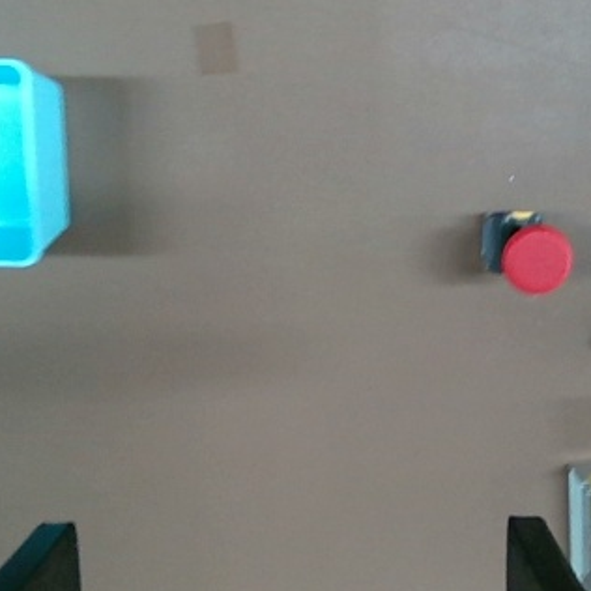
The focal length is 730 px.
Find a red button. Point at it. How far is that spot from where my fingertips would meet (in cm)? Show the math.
Where the fingertips would meet: at (296, 536), depth ≈ 16.4 cm
Red button: at (537, 255), depth ≈ 39.1 cm
Ahead = object depth - fingertip depth = 39.1 - 16.4 = 22.7 cm
Right of the fingertips ≈ 11.6 cm
Down from the fingertips ≈ -6.6 cm
Total distance = sqrt(ahead^2 + right^2 + down^2) = sqrt(22.7^2 + 11.6^2 + (-6.6)^2) = 26.3 cm
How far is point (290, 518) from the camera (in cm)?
49.9
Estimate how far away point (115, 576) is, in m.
0.502
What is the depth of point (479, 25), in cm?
43.7
